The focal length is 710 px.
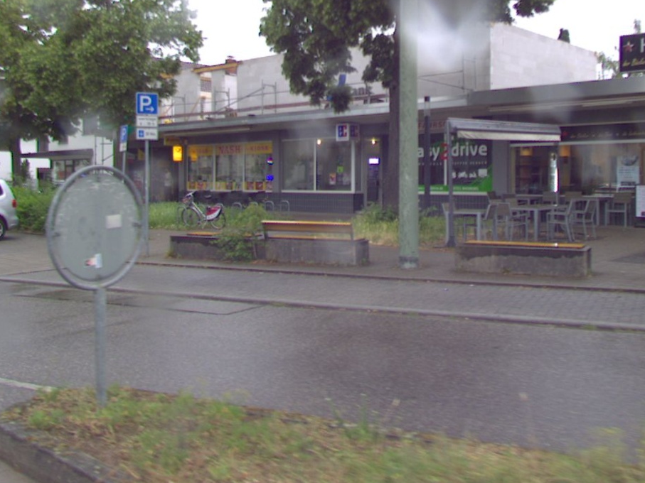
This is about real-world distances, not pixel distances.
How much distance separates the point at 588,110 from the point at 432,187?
9.27 m

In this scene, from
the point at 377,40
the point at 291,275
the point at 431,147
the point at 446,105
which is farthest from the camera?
the point at 431,147

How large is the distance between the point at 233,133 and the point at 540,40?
41.2 ft

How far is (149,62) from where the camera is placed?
23346mm

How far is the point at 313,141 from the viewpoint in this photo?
2774cm

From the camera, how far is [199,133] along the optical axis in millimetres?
30539

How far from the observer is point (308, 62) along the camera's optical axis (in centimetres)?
1911

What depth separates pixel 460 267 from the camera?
11.2 m

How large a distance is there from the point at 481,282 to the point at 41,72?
1925 centimetres

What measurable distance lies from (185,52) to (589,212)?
48.0 feet

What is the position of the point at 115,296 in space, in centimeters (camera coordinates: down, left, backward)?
(75, 294, -1032)

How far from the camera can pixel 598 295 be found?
926 cm

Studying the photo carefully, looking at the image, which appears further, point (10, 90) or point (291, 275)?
point (10, 90)

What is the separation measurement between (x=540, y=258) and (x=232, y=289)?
461 cm

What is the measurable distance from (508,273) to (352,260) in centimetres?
264

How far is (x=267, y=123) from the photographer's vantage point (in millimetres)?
27322

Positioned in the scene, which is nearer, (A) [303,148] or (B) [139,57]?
(B) [139,57]

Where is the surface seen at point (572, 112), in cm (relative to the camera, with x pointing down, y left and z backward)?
(-368, -739, -2046)

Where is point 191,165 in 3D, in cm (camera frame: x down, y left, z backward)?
(-355, 618, -3364)

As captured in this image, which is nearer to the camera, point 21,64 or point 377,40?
point 377,40

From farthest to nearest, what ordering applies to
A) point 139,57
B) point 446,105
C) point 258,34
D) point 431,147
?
point 431,147 → point 139,57 → point 446,105 → point 258,34

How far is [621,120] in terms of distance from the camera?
19.6m

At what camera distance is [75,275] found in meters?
12.4
